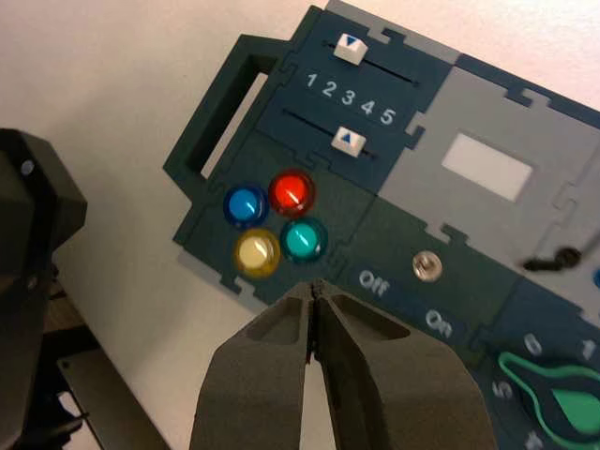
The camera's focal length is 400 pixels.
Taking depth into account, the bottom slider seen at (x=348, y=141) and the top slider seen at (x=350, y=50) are 0.062 metres apart.
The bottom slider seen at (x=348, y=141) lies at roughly 0.255 metres from the camera.
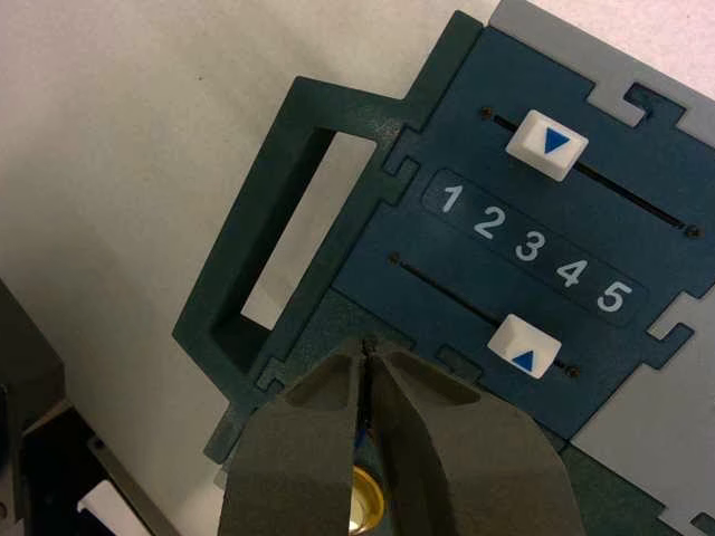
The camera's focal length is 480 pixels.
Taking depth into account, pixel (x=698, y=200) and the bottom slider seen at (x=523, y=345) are 0.066 metres apart.
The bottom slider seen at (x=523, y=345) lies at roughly 0.151 metres from the camera.
